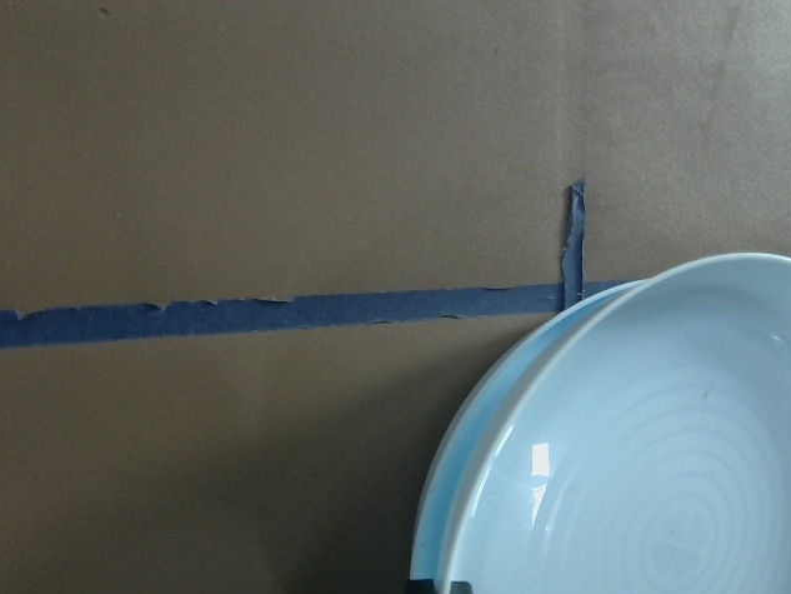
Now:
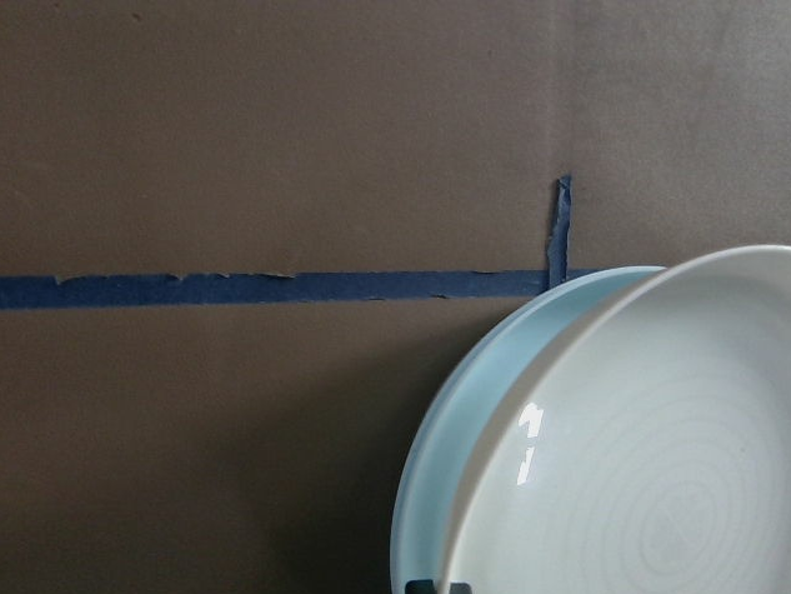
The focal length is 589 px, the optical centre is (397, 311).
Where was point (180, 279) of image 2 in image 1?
[162, 308]
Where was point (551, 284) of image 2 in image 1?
[567, 299]
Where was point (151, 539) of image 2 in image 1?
out of view
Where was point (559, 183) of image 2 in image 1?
[571, 189]
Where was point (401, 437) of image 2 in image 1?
[413, 472]
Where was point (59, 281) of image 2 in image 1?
[20, 316]
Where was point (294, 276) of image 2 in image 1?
[290, 301]
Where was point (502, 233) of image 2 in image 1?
[515, 245]
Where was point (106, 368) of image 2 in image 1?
[79, 413]
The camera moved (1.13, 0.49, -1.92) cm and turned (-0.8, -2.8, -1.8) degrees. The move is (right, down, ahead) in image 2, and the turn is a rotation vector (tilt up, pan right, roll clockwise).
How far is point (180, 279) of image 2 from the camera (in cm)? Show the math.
Match in image 1: (162, 308)
Lens distortion: small
Without the rotation = (162, 308) rotated by (0.8, 2.8, 1.8) degrees = (195, 293)
Disparity in x = 195 − 180 = 15 px
Pixels from centre = 195 − 397 = -202 px
Depth = (focal length × move right − pixels from centre × move ahead) / disparity = (589 × 1.13 − (-202) × (-1.92)) / 15 = (665.57 − 387.84) / 15 = 277.73 / 15 = 18.5 cm
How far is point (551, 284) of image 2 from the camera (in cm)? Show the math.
Match in image 1: (567, 299)
Lens distortion: small
Without the rotation = (567, 299) rotated by (0.8, 2.8, 1.8) degrees = (599, 296)
Disparity in x = 599 − 551 = 48 px
Pixels from centre = 599 − 397 = 202 px
Depth = (focal length × move right − pixels from centre × move ahead) / disparity = (589 × 1.13 − 202 × (-1.92)) / 48 = (665.57 − (-387.84)) / 48 = 1053.41 / 48 = 21.9 cm
